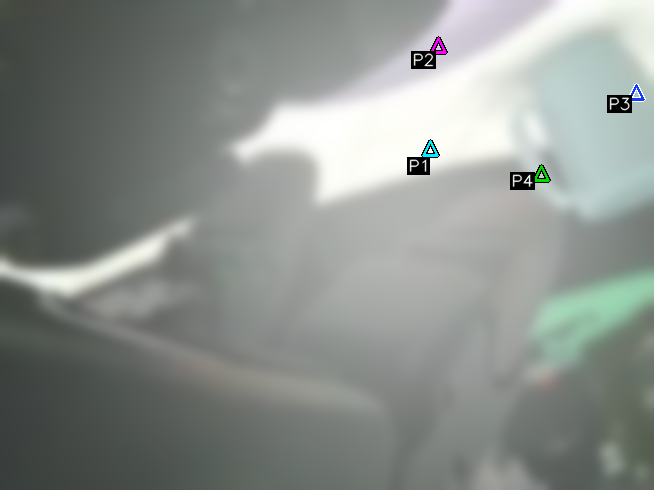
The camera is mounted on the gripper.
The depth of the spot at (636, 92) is 44.8 centimetres.
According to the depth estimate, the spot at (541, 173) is 46.7 centimetres from the camera.
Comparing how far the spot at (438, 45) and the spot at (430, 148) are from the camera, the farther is the spot at (430, 148).
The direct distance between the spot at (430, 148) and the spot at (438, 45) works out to 18.0 centimetres.
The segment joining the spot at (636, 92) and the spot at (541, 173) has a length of 7.3 centimetres.
